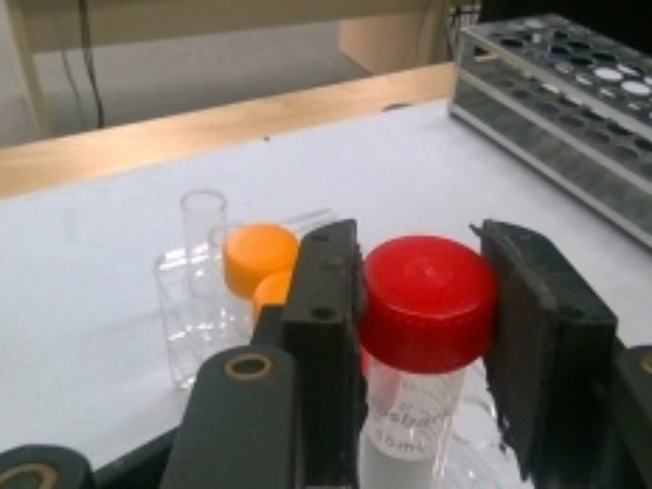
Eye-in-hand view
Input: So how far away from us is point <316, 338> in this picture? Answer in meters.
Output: Maybe 0.077 m.
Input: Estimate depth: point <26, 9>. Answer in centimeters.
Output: It's about 136.7 cm away.
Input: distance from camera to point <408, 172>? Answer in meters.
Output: Point <408, 172> sits about 0.427 m away.
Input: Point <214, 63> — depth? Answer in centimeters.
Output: Estimated at 227.8 cm.
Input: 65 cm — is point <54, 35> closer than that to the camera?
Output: No
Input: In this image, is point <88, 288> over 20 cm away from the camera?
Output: Yes
